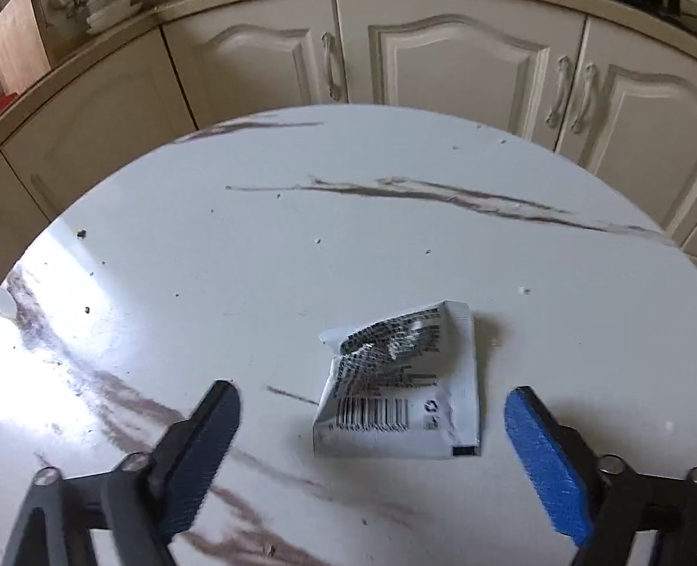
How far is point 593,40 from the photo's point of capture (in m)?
0.377

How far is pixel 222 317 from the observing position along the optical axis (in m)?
0.131

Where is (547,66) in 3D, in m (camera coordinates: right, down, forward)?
(0.308, -0.349, 0.450)

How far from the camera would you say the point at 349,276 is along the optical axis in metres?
0.133

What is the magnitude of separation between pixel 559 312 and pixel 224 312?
0.120 meters

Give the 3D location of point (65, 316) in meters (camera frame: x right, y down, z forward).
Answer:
(-0.146, 0.016, 0.148)

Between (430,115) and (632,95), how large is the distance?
1.696 ft

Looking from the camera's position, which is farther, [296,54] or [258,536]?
[296,54]

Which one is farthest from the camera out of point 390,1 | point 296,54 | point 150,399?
point 296,54

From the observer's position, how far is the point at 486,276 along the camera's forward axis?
0.124 meters

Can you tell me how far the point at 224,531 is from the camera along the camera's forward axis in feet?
0.281

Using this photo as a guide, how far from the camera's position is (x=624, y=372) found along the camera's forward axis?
94 millimetres

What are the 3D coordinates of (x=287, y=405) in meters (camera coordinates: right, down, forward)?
(-0.019, 0.037, 0.107)

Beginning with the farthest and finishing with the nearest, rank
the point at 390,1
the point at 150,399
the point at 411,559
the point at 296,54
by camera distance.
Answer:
the point at 296,54 → the point at 390,1 → the point at 150,399 → the point at 411,559

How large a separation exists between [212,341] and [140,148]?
767 millimetres

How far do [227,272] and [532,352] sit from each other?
11.7 centimetres

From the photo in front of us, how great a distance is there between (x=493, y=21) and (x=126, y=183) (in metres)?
0.539

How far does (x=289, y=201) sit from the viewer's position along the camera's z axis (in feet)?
0.539

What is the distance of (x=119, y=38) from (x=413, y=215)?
77.6cm

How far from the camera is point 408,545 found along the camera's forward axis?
3.07 inches

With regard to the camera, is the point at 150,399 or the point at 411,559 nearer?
the point at 411,559

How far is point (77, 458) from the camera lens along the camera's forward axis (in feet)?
0.336

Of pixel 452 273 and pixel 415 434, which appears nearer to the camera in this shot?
pixel 415 434
